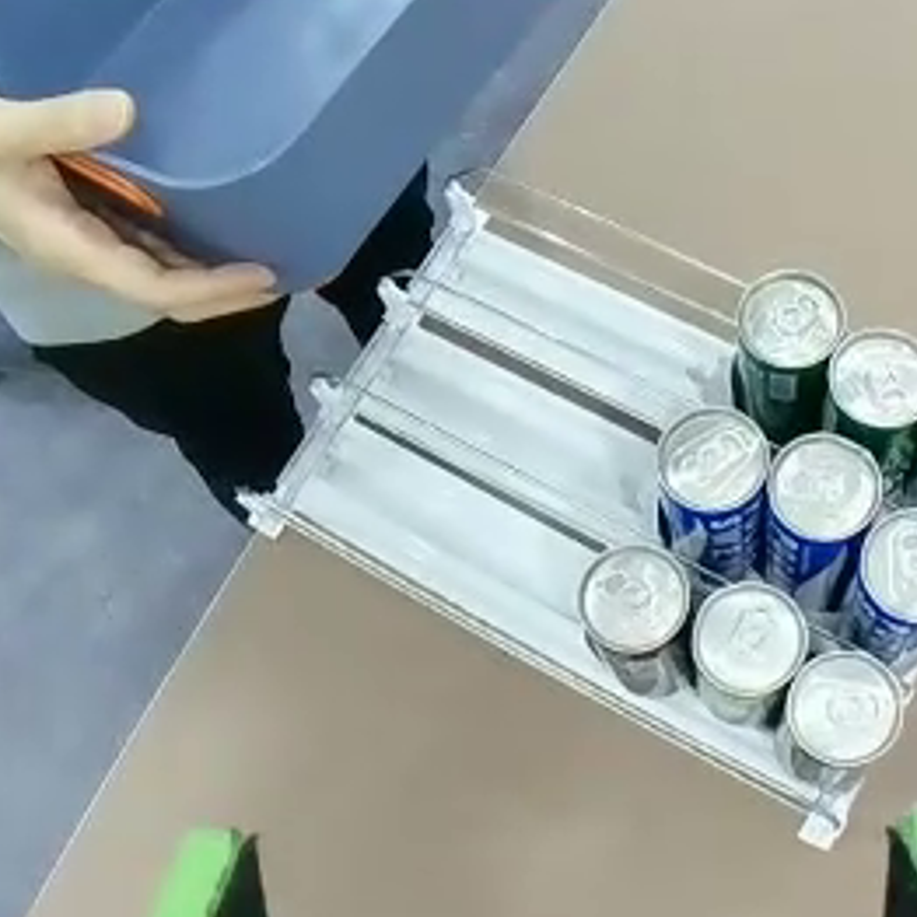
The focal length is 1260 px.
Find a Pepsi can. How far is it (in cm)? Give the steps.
Location: (827, 488)
Edge pixels: (769, 500), (858, 540)
Size in the image = sqrt((858 - 769)^2 + (540 - 500)^2) = 98 px
Real size ≈ 4.4 cm
Depth = focal length * real size / size in the image = 1260 * 4.4 / 98 = 56.6 cm
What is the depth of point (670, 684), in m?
0.627
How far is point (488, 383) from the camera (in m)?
0.743
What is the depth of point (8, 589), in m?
1.705
